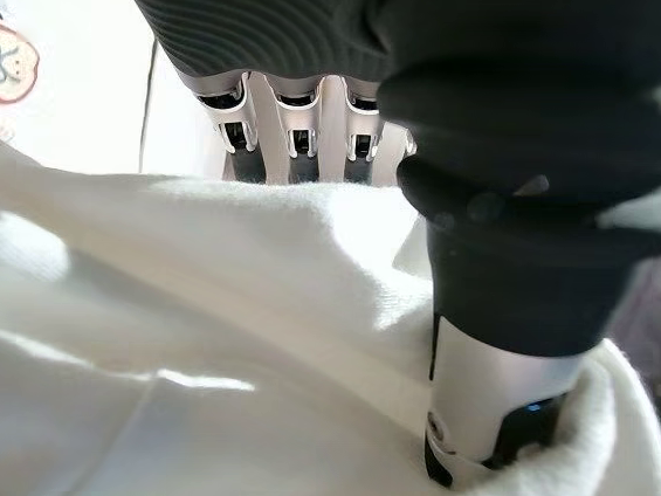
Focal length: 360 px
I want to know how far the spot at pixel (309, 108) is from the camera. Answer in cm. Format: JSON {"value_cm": 17.0}
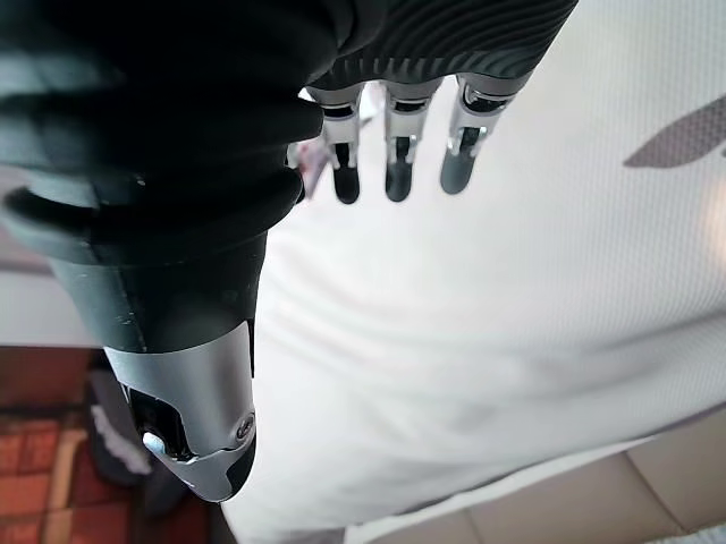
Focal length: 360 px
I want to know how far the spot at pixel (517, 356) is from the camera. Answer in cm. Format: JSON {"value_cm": 27.8}
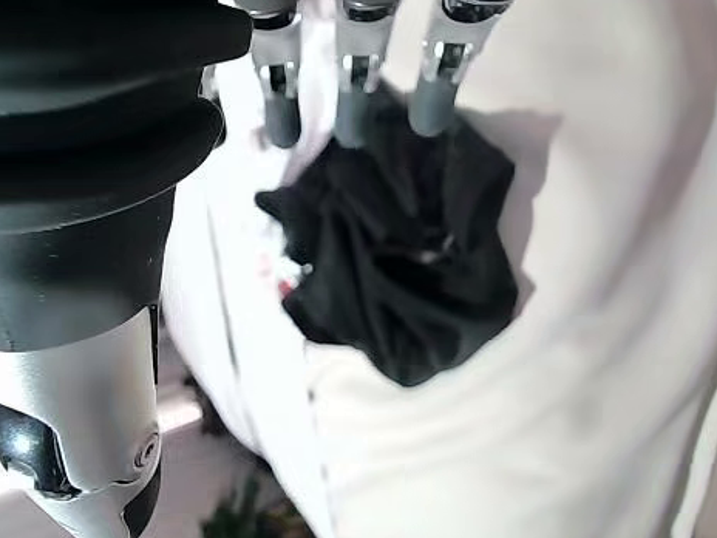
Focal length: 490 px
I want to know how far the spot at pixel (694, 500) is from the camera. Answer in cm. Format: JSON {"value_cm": 57.7}
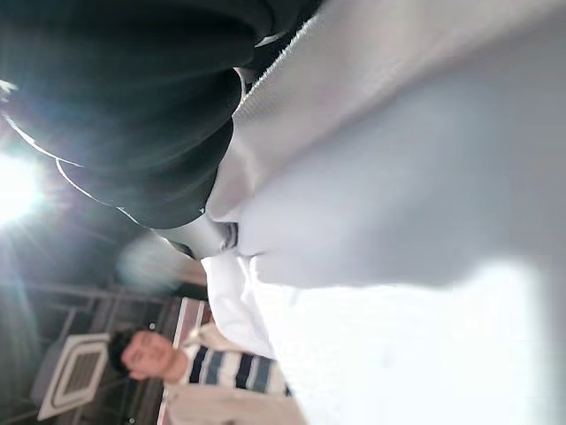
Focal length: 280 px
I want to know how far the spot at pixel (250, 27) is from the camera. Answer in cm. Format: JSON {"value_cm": 6.1}
